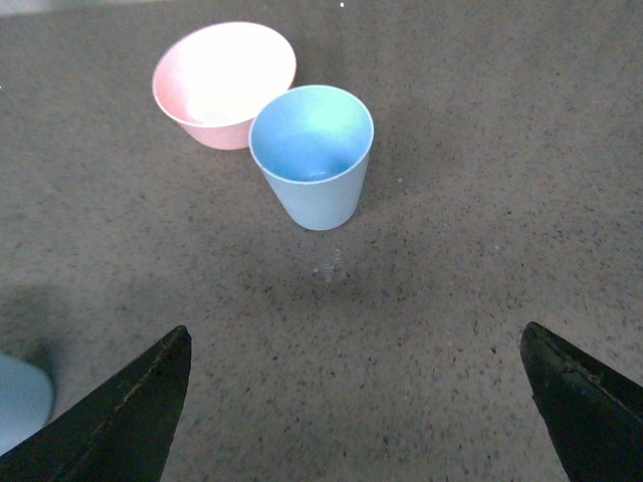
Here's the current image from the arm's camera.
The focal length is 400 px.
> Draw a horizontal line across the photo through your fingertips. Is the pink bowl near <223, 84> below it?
No.
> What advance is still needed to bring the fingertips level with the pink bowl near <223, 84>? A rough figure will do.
~13 inches.
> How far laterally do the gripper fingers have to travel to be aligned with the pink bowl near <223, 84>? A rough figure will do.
Left: 4 inches.
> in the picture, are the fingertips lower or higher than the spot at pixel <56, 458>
Higher.
